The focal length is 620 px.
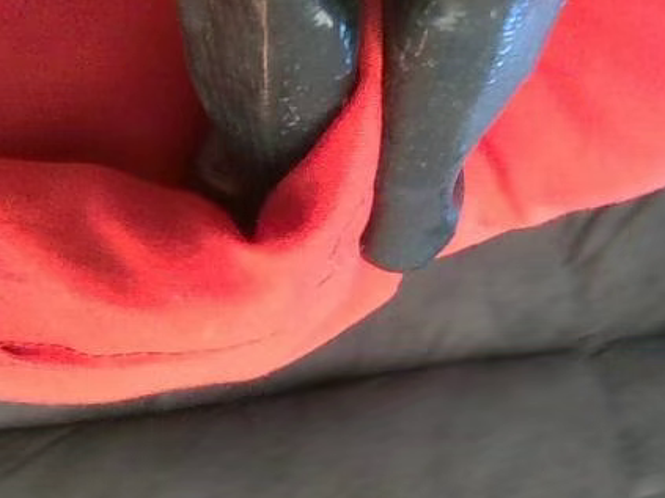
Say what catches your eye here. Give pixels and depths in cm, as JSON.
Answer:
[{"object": "red pillow", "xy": [8, 230], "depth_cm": 6.7}]

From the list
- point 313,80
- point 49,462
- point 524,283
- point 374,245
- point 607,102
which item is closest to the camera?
point 313,80

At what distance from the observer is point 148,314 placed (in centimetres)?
6.7

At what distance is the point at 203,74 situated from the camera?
6.0cm

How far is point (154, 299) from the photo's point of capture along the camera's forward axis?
66 mm

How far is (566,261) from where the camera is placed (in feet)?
2.055

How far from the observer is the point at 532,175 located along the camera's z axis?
4.51 inches

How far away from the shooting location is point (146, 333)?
69 millimetres

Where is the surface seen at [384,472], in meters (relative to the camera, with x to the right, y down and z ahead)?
(0.042, 0.184, 0.513)

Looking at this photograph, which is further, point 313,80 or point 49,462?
point 49,462

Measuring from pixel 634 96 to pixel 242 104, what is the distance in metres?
0.073

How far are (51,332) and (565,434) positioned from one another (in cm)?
55.9

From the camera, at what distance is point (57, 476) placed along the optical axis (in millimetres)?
492

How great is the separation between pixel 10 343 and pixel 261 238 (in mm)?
36

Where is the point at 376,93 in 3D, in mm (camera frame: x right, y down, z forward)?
(4, -16, 63)

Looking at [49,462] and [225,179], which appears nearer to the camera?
[225,179]

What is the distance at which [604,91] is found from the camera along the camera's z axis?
103 millimetres

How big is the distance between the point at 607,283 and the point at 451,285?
166 millimetres
